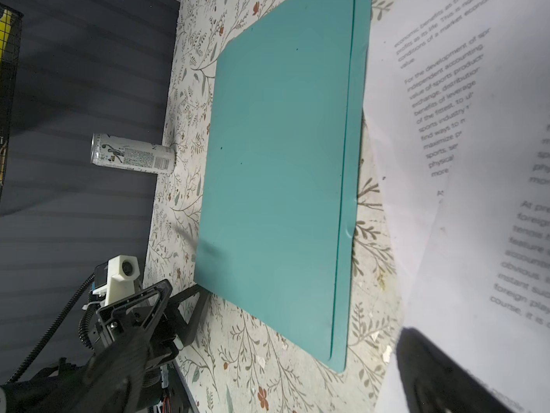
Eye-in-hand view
(1) Would a rightward swipe starting at the files, as seen by the camera, head toward the folder?
Solution: No.
(2) If the image were cropped to keep only x >= width / 2, would the files be cut out?
Solution: No.
(3) Suppose a sound pulse were emitted from the camera. Which would it hit later, the files or the folder?
Solution: The folder.
(4) Using top-left origin pixel coordinates, which of the files or the folder has the minimum vertical coordinate?
Solution: The files.
(5) Someone ordered these by distance from the lens, farthest first: the files, then the folder. Is that wrong or correct?
Solution: Wrong.
(6) If this picture were rotated 90 degrees clockwise, which of the folder or the files would be further left?
Solution: The folder.
